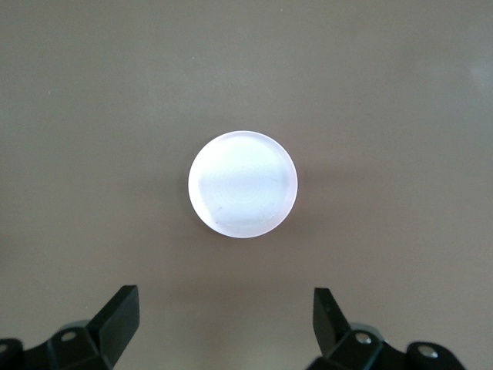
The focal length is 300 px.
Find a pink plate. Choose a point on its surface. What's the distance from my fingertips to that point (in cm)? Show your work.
Where the fingertips would meet: at (228, 294), depth ≈ 16.4 cm
Pink plate: at (243, 183), depth ≈ 52.2 cm
Forward = object depth − fingertip depth = 52.2 − 16.4 = 35.8 cm
Right of the fingertips ≈ 0.2 cm
Down from the fingertips ≈ -6.4 cm
Total distance = √(forward² + right² + down²) = √(35.8² + 0.2² + (-6.4)²) = 36.4 cm
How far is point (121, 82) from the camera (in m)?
0.48
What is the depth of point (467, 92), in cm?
51.3
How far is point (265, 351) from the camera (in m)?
0.59
